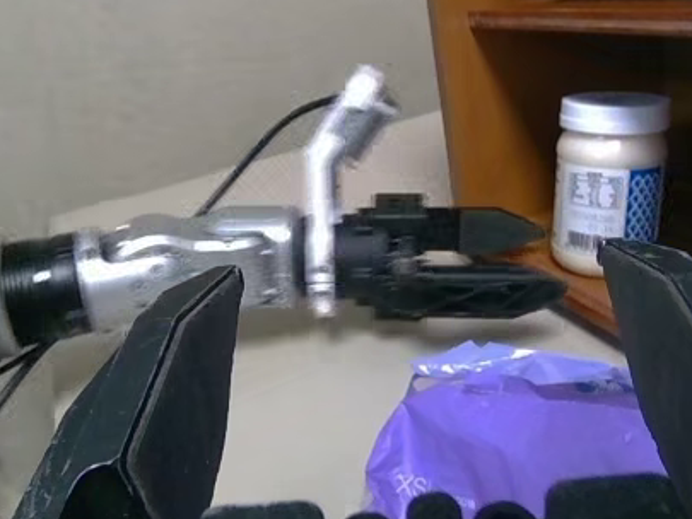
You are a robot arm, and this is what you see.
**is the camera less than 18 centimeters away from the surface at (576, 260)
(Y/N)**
N

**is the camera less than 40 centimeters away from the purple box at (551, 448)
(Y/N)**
Y

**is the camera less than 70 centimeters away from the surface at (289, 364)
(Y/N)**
Y

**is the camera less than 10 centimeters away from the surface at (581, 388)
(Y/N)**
N

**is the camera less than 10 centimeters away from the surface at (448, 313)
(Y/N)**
N

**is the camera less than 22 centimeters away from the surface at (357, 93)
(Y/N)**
N

